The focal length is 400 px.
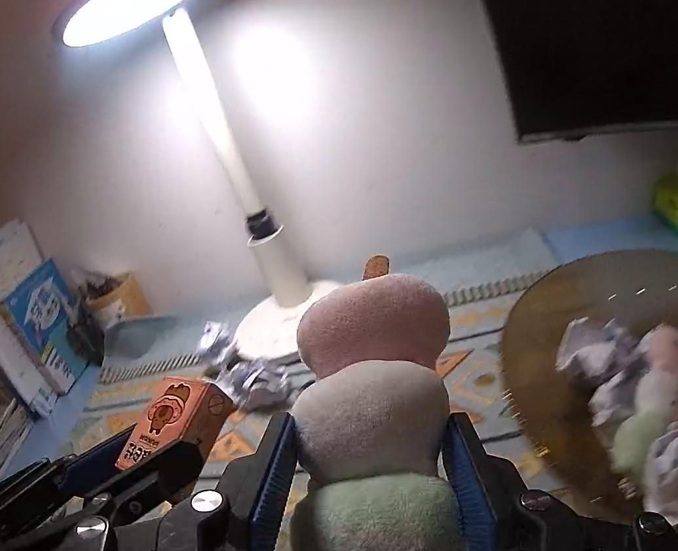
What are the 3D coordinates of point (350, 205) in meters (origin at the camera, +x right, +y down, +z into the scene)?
(0.014, -0.093, 0.529)

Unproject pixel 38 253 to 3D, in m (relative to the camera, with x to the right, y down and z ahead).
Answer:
(-0.579, -0.060, 0.620)

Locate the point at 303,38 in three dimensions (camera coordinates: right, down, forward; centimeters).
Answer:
(-4.7, -28.8, 42.9)

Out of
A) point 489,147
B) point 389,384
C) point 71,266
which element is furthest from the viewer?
point 71,266

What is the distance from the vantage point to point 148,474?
0.468 feet

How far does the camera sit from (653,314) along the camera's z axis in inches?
10.77

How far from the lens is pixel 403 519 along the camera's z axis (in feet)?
0.263

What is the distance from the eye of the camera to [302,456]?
10.6 centimetres

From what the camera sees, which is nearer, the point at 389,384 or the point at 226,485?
the point at 226,485

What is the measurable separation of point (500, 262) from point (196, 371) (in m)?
0.418

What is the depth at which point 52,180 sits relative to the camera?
1.826 feet

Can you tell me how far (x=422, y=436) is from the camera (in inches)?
4.00

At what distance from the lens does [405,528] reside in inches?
3.09

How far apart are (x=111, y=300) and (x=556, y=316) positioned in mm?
593

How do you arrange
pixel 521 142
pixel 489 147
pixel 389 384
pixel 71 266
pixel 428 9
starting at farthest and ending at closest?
pixel 71 266
pixel 489 147
pixel 428 9
pixel 521 142
pixel 389 384

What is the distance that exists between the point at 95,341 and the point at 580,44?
815 millimetres

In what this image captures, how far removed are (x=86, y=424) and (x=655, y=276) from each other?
714 mm

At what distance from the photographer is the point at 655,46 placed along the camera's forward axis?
27.4 centimetres

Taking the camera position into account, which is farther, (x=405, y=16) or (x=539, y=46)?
(x=405, y=16)

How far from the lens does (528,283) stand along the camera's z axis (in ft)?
1.382

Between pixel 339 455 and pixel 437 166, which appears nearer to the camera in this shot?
pixel 339 455

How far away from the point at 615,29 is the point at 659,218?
0.295 metres

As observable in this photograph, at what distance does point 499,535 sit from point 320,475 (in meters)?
0.054
